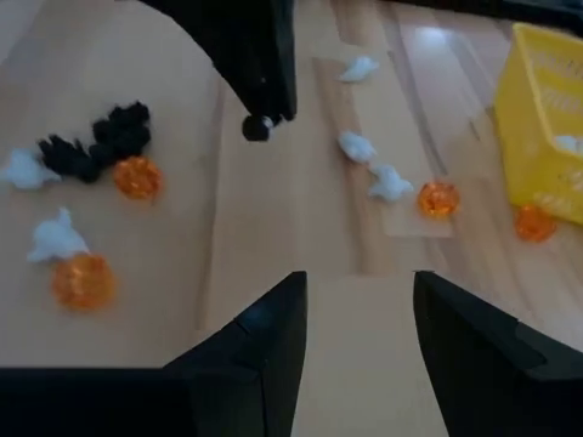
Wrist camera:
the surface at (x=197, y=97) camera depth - 26.8 cm.
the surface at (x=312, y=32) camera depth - 34.6 cm.
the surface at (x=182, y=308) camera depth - 17.5 cm.
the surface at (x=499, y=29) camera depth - 41.0 cm.
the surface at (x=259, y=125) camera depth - 18.0 cm.
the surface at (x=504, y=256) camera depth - 21.6 cm.
